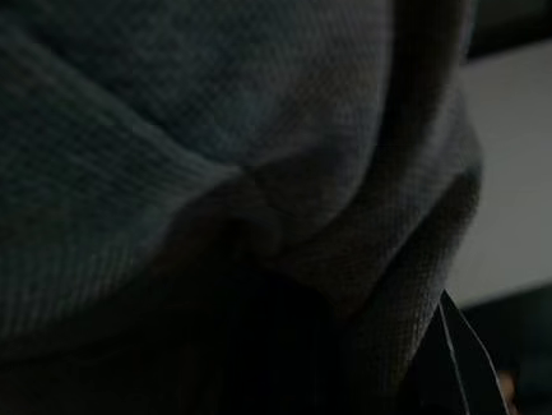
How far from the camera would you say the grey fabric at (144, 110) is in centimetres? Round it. Approximately 5 centimetres.
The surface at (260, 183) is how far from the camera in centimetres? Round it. Close to 6 centimetres.
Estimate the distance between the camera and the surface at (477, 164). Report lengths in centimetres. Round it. The camera is 8 centimetres from the surface at (477, 164).
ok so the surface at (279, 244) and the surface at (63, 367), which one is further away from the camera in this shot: It's the surface at (63, 367).
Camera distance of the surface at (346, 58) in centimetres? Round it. I'd estimate 6 centimetres.
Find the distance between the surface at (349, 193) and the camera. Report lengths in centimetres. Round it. About 7 centimetres from the camera.
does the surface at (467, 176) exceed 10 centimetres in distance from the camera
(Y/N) N
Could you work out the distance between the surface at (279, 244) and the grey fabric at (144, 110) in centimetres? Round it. It comes to 3 centimetres.
